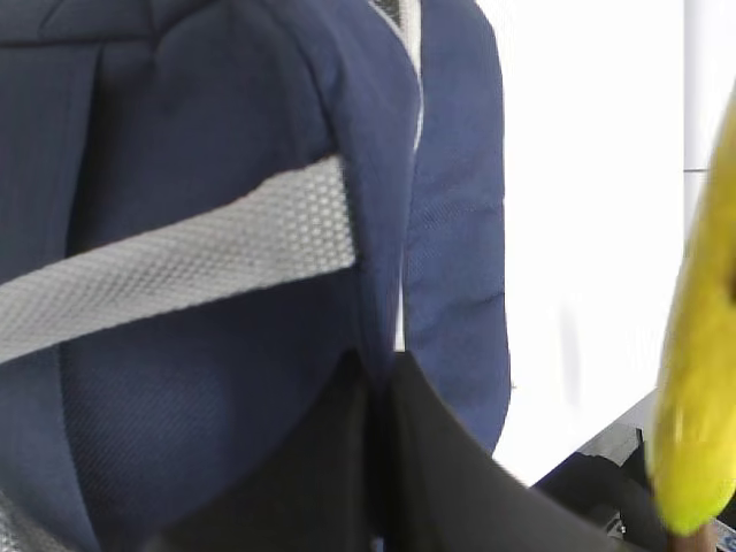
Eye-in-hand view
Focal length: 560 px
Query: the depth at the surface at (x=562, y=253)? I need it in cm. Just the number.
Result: 59.2
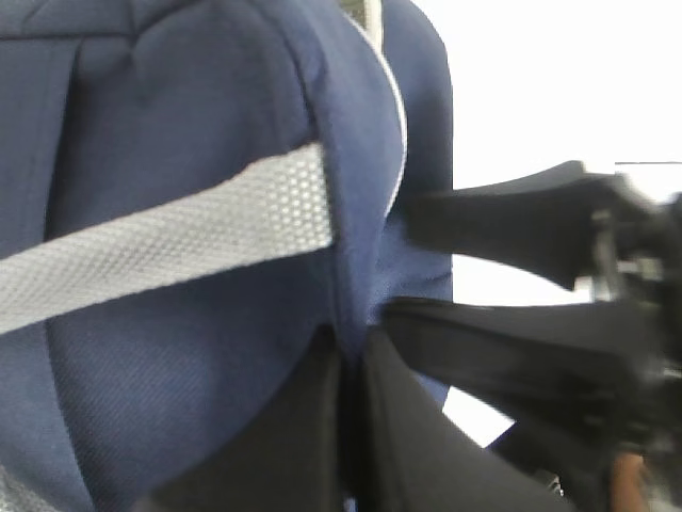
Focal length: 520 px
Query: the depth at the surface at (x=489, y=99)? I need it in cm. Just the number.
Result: 55.6
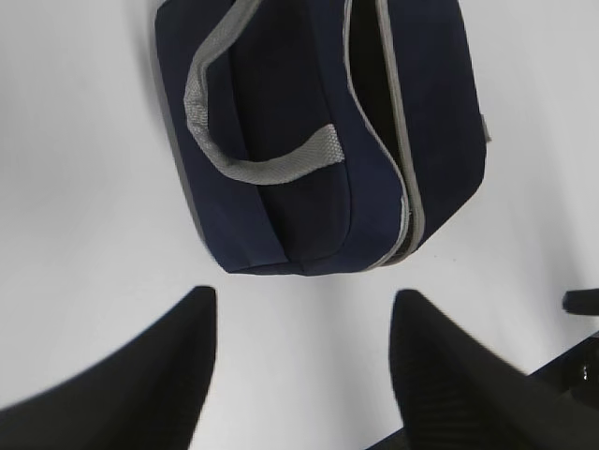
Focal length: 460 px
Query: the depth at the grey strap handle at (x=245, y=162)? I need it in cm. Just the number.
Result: 29.2
